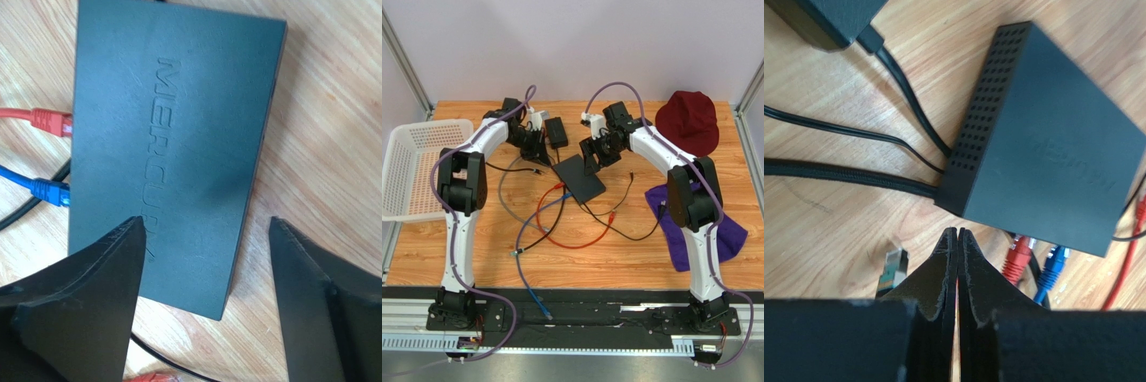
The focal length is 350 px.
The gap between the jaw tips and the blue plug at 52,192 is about 11.4 centimetres.
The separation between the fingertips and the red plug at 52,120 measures 11.4 centimetres.
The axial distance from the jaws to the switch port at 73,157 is 5.3 centimetres.
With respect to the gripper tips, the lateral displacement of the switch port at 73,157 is 7.3 centimetres to the left.
